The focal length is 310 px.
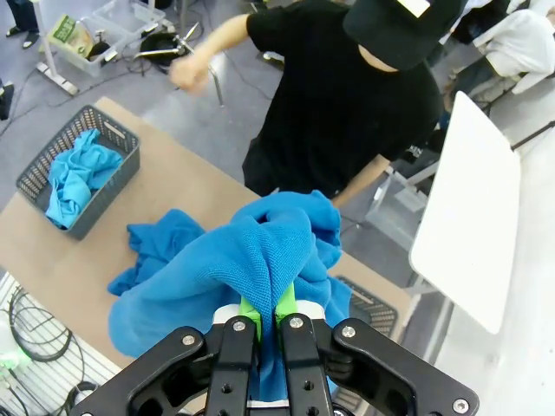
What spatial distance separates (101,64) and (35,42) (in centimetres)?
84.7

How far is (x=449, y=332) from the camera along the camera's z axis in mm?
1878

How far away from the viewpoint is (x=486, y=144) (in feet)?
4.570

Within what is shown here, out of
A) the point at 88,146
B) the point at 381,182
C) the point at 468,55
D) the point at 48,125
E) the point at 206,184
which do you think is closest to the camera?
the point at 88,146

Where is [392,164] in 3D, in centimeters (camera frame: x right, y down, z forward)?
(90.7, -41.9, 235.4)

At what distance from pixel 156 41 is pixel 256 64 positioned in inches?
31.22

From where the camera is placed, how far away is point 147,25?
1.896 meters

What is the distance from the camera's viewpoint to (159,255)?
0.683 metres

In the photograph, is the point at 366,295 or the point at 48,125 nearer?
the point at 366,295

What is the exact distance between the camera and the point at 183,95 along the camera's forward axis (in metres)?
1.921

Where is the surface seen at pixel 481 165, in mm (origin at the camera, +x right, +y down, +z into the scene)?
(1007, -253, 1312)

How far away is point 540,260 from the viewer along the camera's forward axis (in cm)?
142.0

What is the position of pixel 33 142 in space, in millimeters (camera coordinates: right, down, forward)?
(-1534, -469, 1511)

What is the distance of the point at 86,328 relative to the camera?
0.644m

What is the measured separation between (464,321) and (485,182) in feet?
3.463

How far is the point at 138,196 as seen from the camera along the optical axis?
31.00 inches

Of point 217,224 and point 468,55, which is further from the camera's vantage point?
point 468,55

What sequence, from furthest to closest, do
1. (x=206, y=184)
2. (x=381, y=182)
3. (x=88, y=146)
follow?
(x=381, y=182), (x=206, y=184), (x=88, y=146)

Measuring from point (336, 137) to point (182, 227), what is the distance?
44.5 centimetres

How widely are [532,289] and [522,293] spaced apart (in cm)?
8.2

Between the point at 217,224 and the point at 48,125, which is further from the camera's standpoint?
the point at 48,125

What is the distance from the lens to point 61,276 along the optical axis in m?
0.659

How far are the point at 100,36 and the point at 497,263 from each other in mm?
2796
